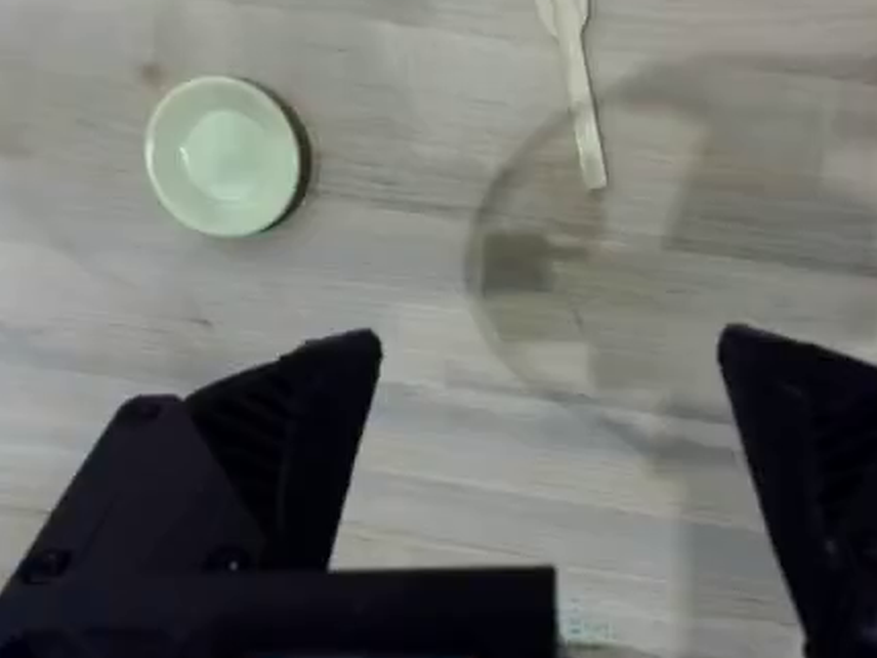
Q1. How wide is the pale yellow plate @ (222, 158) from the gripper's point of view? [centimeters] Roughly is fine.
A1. about 8 cm

